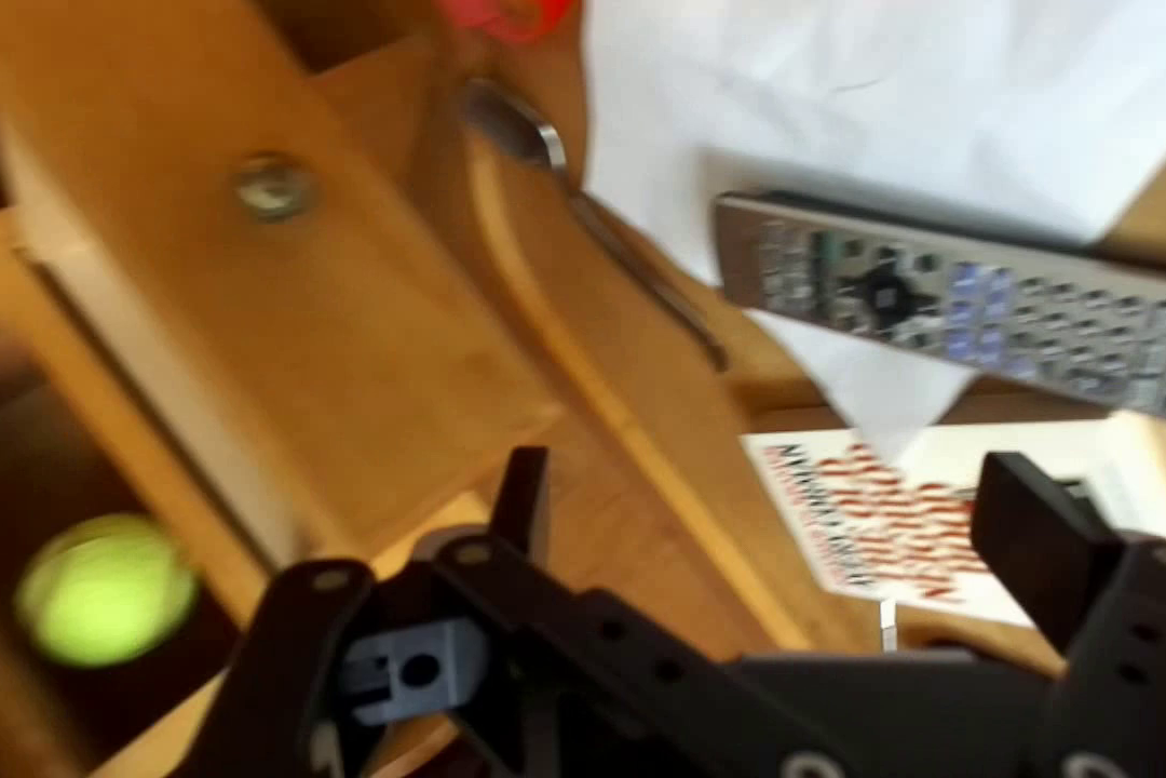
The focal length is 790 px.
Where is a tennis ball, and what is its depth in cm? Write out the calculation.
Location: (107, 587)
Opposite edges: (62, 532), (143, 653)
Apparent size = sqrt((143 - 62)^2 + (653 - 532)^2) = 146 px
Real size ≈ 5.9 cm
Distance = focal length * real size / apparent size = 790 * 5.9 / 146 = 31.9 cm
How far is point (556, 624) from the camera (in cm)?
9.3
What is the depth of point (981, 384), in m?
0.29
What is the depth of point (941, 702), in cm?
8.9
